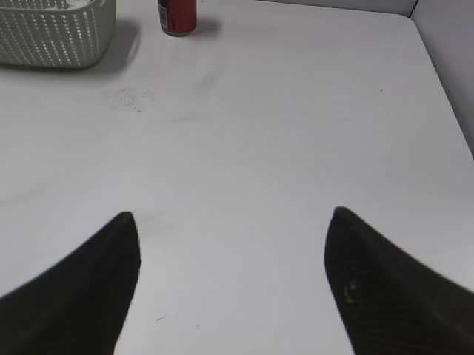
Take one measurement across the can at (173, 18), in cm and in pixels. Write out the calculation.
True size ≈ 5.2 cm
Endpoints: (160, 18), (196, 18)
Size in pixels = 196 - 160 = 36 px
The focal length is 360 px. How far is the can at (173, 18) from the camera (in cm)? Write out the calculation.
Distance from the camera = focal length × true size / size in pixels = 360 × 5.2 / 36 = 52.0 cm
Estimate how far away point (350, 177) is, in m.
0.401
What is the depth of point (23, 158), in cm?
38.5
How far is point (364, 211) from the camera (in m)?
0.375
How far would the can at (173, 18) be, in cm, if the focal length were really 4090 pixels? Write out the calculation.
Distance from the camera = focal length × true size / size in pixels = 4090 × 5.2 / 36 = 590.8 cm
